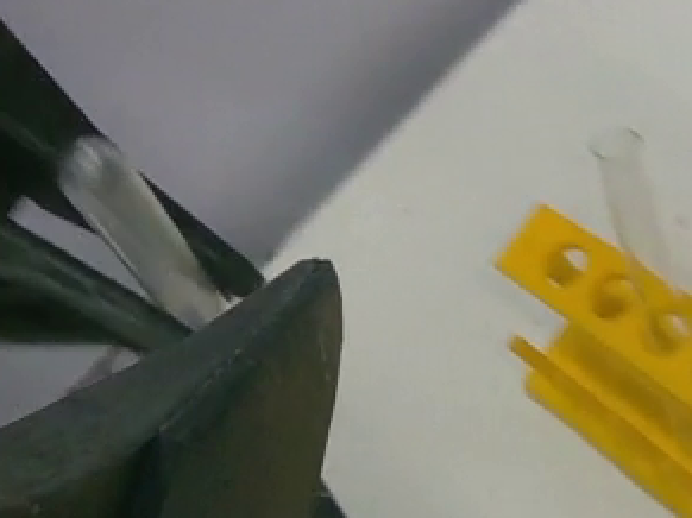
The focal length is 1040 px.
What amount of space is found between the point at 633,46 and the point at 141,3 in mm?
301

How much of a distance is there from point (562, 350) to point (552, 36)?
0.781 feet

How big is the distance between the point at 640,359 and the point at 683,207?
6.19 inches

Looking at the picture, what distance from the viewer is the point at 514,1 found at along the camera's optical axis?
2.499 feet

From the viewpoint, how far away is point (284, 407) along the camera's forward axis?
0.413 feet

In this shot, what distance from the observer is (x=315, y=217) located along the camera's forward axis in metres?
0.731

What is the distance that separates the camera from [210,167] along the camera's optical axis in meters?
0.725

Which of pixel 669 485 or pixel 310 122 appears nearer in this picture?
pixel 669 485

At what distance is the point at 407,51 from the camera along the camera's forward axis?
2.447 feet

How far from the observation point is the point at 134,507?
0.272 ft

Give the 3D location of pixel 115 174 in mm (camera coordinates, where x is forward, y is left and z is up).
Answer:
(199, 41, 16)

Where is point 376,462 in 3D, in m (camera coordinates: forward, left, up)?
(0.599, -0.020, -0.113)

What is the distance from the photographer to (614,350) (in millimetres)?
429

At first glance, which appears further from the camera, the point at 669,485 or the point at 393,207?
the point at 393,207

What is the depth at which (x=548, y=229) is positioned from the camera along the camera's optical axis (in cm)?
48.1

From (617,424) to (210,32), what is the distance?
35.5cm

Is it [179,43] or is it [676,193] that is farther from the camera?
[179,43]
